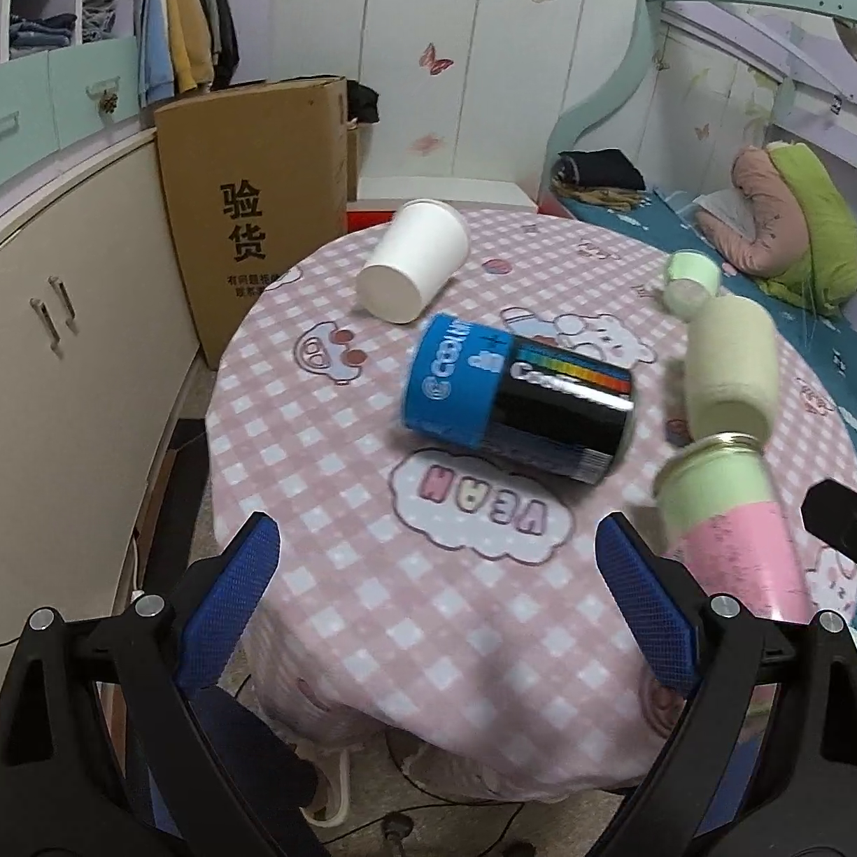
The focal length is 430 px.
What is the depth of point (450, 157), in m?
1.503
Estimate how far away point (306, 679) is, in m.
0.160
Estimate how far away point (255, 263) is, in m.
1.006
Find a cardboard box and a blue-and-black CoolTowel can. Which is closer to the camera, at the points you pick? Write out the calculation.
Cardboard box: at (252, 160), depth ≈ 80.6 cm
Blue-and-black CoolTowel can: at (555, 410), depth ≈ 18.9 cm
Compare the depths: 18.9 < 80.6
Closer: blue-and-black CoolTowel can
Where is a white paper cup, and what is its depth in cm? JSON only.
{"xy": [422, 245], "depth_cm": 29.8}
